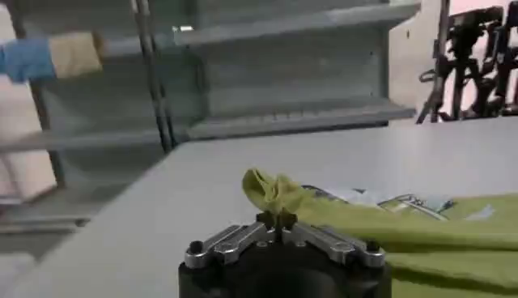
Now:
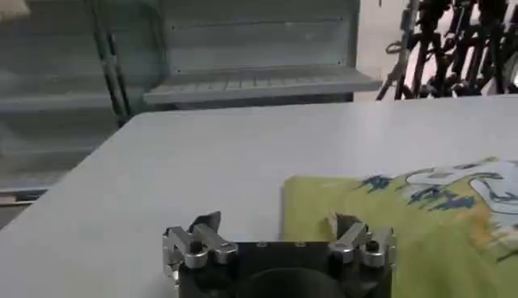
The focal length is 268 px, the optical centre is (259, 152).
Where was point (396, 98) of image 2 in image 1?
[432, 121]
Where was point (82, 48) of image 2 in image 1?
[137, 93]
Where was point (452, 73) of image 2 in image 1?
[496, 97]
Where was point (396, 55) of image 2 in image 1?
[431, 83]
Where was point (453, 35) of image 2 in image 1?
[491, 59]
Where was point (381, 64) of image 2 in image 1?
[415, 92]
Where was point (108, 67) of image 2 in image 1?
[159, 109]
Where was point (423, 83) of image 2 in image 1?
[464, 108]
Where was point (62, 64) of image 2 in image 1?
[121, 107]
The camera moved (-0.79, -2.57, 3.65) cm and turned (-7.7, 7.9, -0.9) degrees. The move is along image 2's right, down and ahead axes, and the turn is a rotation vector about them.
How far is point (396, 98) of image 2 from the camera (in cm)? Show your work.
Match in image 1: (432, 121)
Lens distortion: small
With the camera's turn undone = (432, 121) rotated by (7.7, -7.9, 0.9) degrees = (388, 90)
Parallax in x = 388 - 396 = -8 px, too small to triangulate
Depth ≈ 94.5 cm
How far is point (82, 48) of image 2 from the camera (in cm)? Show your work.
Match in image 1: (137, 93)
Lens distortion: small
With the camera's turn undone = (137, 93) rotated by (7.7, -7.9, 0.9) degrees = (84, 45)
Parallax in y = 45 - 48 = -3 px, too small to triangulate
Depth ≈ 123.2 cm
